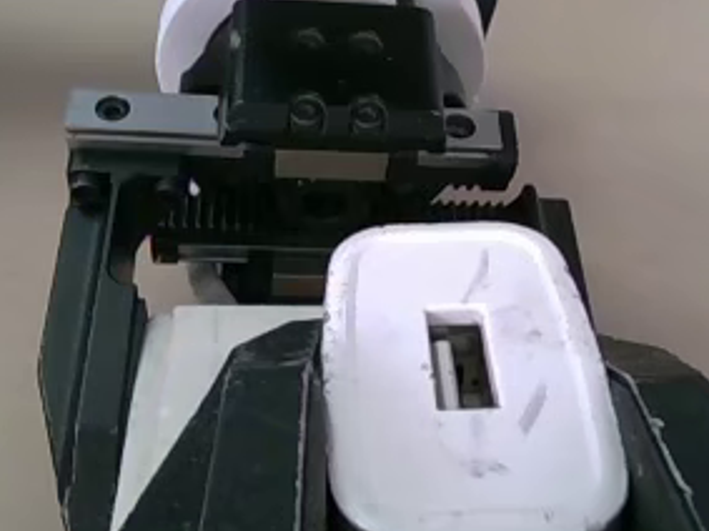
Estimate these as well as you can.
[INFO] the charger at x=452, y=389 depth value: 79 mm
[INFO] nearer the camera, the spot at x=334, y=492 or the spot at x=392, y=149: the spot at x=334, y=492
[INFO] lens-to-spot at x=226, y=23 distance: 186 mm
[INFO] range to the spot at x=482, y=469: 72 mm
